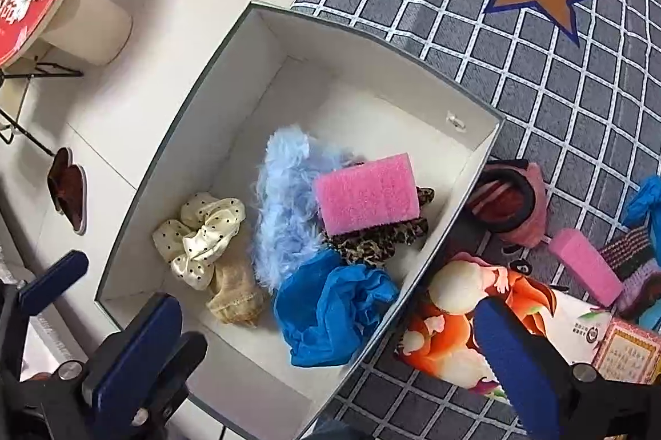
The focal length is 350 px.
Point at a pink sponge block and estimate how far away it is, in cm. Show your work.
Pixel: (377, 192)
Edge pixels: (320, 206), (415, 184)
Size in pixels = sqrt((415 - 320)**2 + (206 - 184)**2) = 98 px
Actual size ~ 6.8 cm
Depth = focal length * actual size / size in pixels = 350 * 6.8 / 98 = 24.3 cm
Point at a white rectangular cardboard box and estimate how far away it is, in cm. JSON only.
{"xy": [281, 68], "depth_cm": 32.3}
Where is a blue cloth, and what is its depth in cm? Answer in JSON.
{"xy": [326, 305], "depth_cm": 20.9}
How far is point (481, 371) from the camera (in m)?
0.203
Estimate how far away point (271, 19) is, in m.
0.247
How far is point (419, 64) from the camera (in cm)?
20.6
